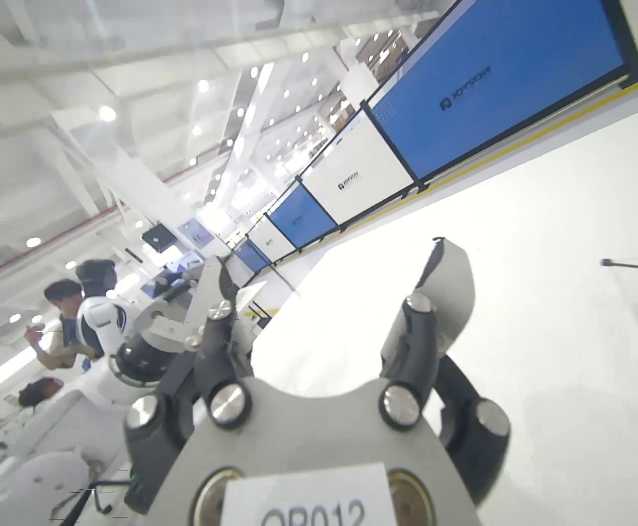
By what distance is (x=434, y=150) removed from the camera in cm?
214.0

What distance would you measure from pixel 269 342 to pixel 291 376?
191 millimetres

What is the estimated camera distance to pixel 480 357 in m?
0.206

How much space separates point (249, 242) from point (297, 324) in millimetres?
4267

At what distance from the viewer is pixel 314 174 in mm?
3085

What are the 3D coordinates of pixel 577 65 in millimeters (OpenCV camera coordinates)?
(1596, -1168, 1388)

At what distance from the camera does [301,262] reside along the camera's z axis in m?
3.651

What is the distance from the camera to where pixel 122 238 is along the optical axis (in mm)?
5083

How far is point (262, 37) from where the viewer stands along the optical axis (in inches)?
187.00

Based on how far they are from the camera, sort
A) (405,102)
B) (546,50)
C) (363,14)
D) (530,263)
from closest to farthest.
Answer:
1. (530,263)
2. (546,50)
3. (405,102)
4. (363,14)

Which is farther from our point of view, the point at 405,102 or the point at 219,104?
the point at 219,104

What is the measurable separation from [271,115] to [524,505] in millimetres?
6747

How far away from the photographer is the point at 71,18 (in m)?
3.000

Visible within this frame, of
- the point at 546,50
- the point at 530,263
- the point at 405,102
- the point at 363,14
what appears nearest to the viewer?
the point at 530,263

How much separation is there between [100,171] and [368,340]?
527.8 centimetres

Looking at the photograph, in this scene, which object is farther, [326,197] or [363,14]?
[363,14]

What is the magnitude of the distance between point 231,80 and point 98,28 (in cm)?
224.7

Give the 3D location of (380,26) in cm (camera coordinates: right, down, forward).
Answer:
(139.1, -545.2, 538.9)

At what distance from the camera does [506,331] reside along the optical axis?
0.207 meters

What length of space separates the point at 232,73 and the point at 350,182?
173.55 inches

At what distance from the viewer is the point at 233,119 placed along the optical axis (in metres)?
5.741

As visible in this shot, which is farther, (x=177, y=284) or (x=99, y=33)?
(x=99, y=33)

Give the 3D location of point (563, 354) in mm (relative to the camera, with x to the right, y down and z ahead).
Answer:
(180, 78, 167)
